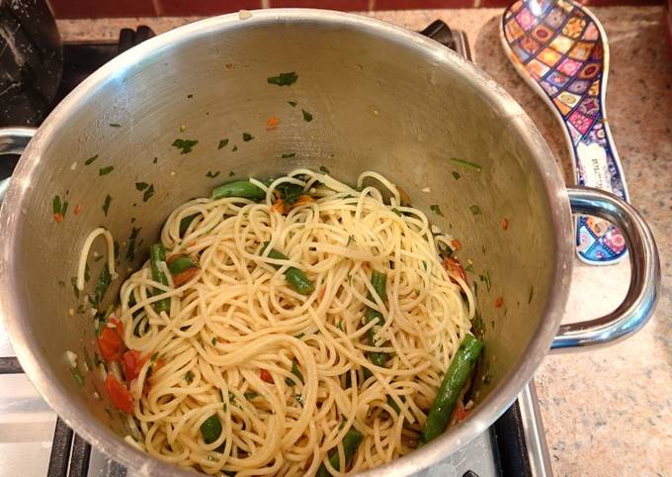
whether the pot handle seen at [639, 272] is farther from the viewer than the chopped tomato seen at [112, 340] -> no
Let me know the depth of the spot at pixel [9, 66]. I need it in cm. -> roughly 55.9cm
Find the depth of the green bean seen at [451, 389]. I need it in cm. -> roughly 50.6cm
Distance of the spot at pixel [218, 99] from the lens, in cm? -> roughly 53.7cm
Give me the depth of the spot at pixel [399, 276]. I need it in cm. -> roughly 55.5cm
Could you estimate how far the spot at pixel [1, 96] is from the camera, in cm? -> roughly 56.7cm
